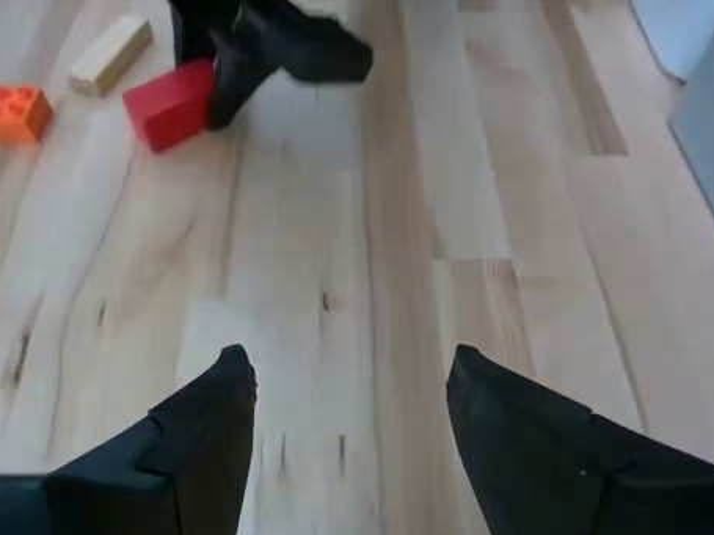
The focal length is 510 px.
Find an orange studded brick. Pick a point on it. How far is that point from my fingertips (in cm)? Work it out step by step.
Where the fingertips would meet: pixel (349, 375), depth ≈ 11.0 cm
Orange studded brick: pixel (13, 113), depth ≈ 31.9 cm
Forward = object depth − fingertip depth = 31.9 − 11.0 = 20.9 cm
Right of the fingertips ≈ -19.4 cm
Down from the fingertips ≈ -12.9 cm
Straight-line distance = √(forward² + right² + down²) = √(20.9² + (-19.4)² + (-12.9)²) = 31.3 cm
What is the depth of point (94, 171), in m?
0.320
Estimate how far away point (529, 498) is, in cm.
7.4
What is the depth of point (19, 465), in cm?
22.8
